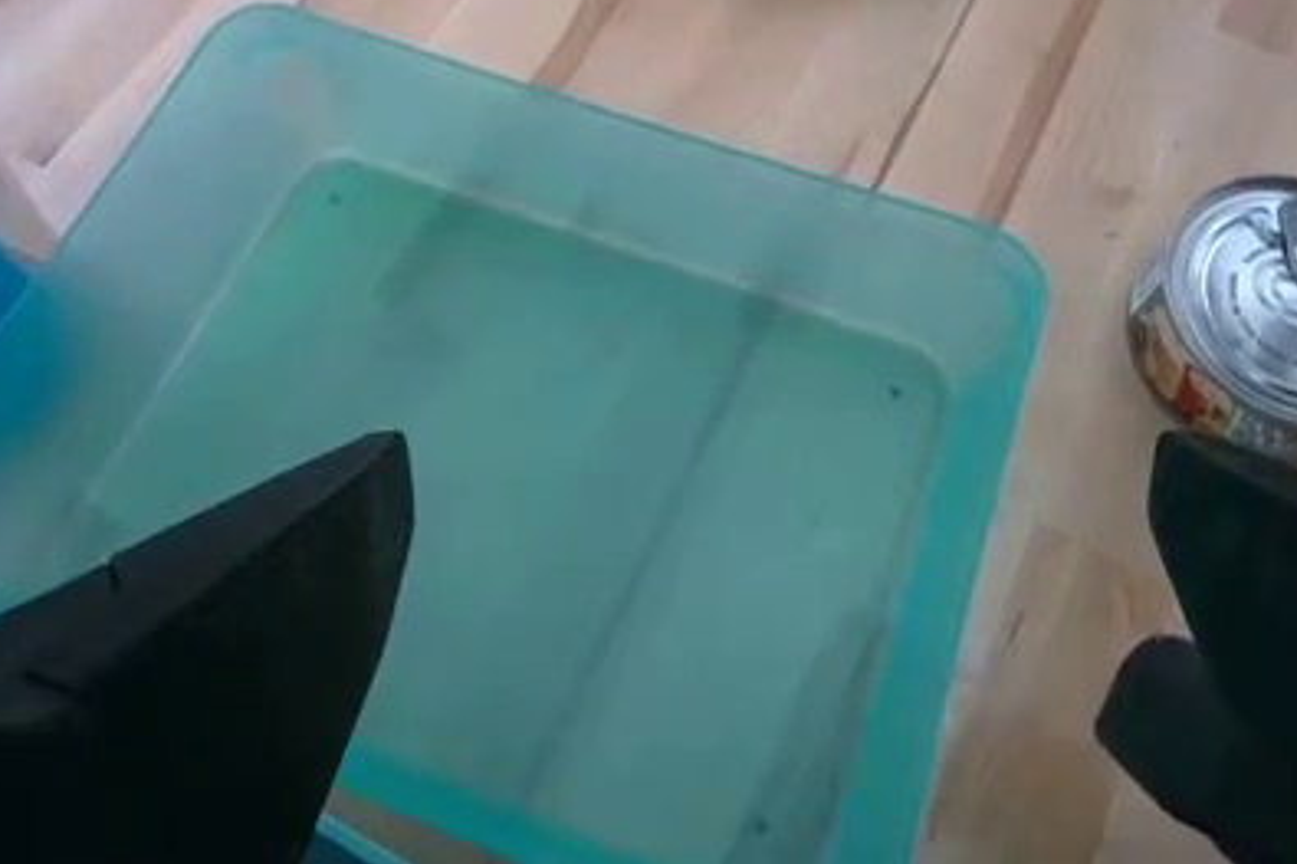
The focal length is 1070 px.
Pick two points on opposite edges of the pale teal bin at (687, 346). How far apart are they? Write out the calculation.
Physical size ≈ 20.1 cm
Edges: (353, 790), (567, 100)
Size in the image = √((567 − 353)² + (790 − 100)²) = 722 px
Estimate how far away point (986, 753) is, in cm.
29.0
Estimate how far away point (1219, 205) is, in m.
0.331
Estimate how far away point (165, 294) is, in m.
0.333
